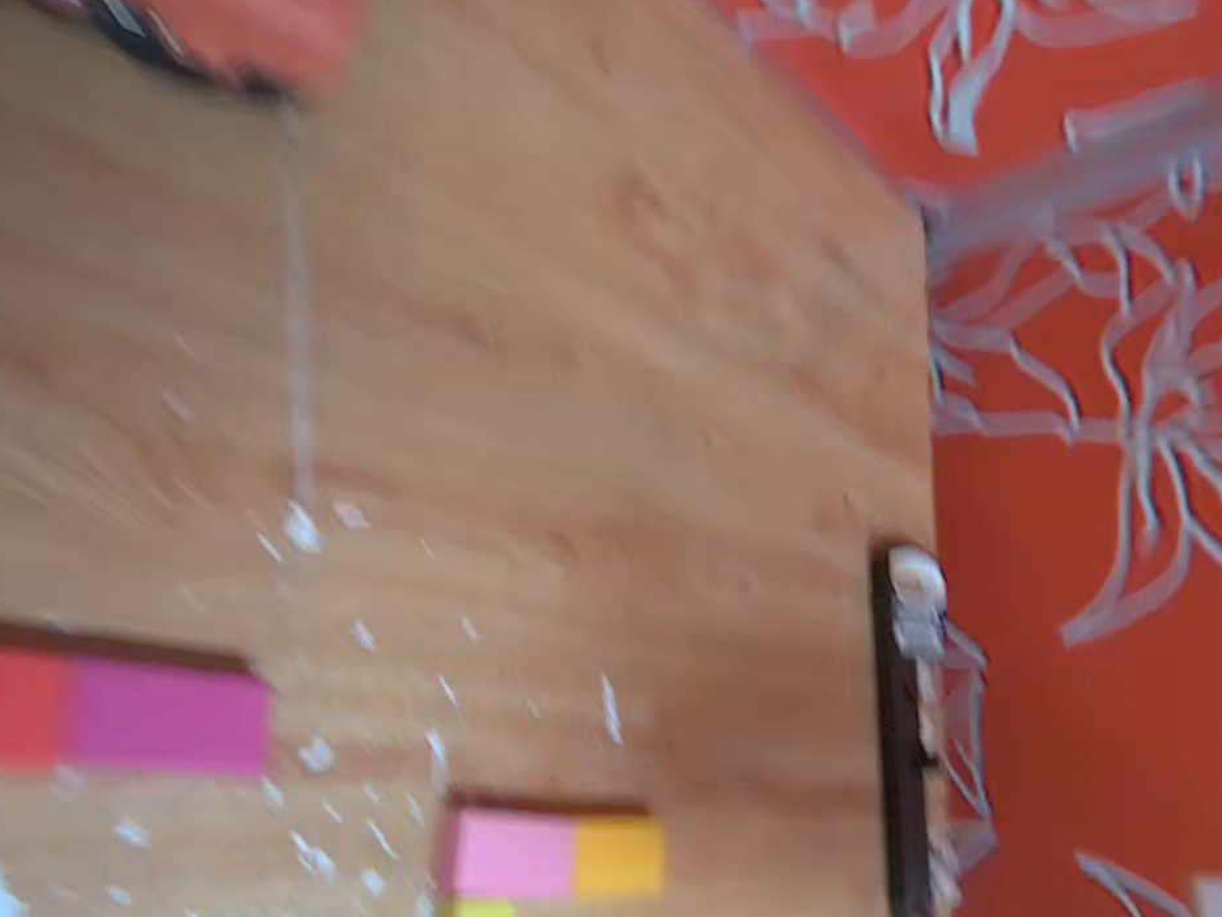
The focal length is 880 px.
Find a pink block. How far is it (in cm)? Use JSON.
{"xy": [152, 714], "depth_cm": 26.1}
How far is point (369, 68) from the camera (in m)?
0.362
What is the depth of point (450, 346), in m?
0.376
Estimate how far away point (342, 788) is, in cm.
31.8
